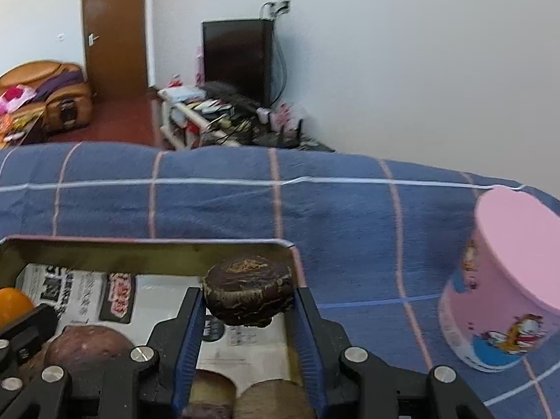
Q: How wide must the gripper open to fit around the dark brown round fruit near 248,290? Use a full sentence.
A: Side to side, the width of the dark brown round fruit near 248,290 is about 3.3 cm.
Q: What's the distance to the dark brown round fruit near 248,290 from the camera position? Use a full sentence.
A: Measured from the camera, the dark brown round fruit near 248,290 is 10.8 cm away.
